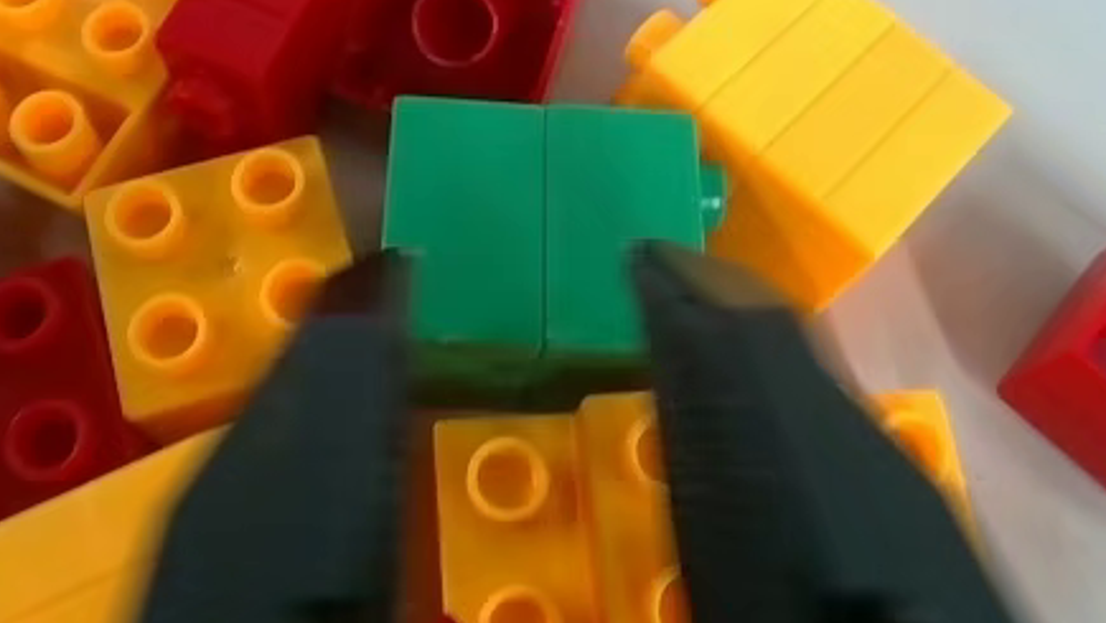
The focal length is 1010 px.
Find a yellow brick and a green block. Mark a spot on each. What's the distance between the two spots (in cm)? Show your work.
Yellow brick: pixel (214, 253), depth ~ 11.5 cm
Green block: pixel (464, 158), depth ~ 11.7 cm
Offset in the image plane ~ 3.0 cm
Depth offset = 11.7 - 11.5 = 0.2 cm
Total distance = sqrt(offset in the image plane**2 + depth offset**2) = sqrt(3.0**2 + 0.2**2) = 3.0 cm
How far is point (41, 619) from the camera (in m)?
0.09
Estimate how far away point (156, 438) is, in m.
0.11
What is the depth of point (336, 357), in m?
0.07
